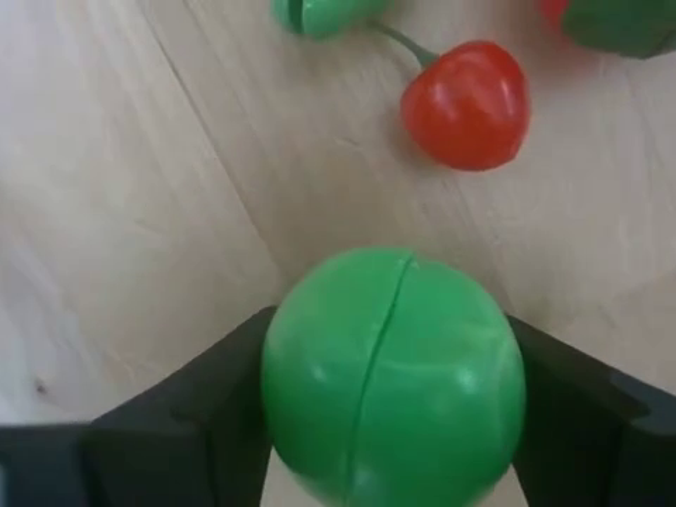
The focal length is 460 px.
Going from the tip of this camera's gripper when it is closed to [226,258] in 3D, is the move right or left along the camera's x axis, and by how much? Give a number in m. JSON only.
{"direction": "left", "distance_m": 0.040}

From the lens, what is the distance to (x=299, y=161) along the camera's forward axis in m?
0.107

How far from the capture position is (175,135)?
0.106 metres

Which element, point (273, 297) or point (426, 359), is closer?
point (426, 359)

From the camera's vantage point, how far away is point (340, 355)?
72mm

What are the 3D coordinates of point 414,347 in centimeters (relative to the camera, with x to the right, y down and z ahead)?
(1.2, 1.5, 7.1)

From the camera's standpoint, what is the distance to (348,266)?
85mm

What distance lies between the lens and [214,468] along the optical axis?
6.1 cm

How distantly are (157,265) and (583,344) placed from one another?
109 millimetres

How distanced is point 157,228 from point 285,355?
5.3 centimetres

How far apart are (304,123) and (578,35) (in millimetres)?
58

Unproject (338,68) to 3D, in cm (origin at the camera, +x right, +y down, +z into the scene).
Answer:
(0.0, -4.3, 10.4)

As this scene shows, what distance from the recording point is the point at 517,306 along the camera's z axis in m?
0.113

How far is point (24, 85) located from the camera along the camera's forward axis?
4.09 inches

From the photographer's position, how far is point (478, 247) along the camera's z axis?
111 mm

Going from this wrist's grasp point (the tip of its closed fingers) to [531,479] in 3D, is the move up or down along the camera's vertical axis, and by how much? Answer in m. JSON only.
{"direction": "down", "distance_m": 0.023}

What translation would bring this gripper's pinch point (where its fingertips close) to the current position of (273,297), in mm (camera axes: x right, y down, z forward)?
(-29, -7, 3)

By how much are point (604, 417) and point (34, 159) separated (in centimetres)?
12.5

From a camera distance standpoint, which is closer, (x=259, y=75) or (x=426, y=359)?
(x=426, y=359)

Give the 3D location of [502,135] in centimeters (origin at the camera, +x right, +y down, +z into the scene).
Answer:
(3.2, -2.3, 8.7)

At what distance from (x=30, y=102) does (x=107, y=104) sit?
0.018 m

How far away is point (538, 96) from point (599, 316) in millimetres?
57

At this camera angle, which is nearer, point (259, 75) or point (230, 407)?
point (230, 407)

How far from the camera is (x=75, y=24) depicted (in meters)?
0.102

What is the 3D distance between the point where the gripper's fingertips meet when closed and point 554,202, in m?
0.050
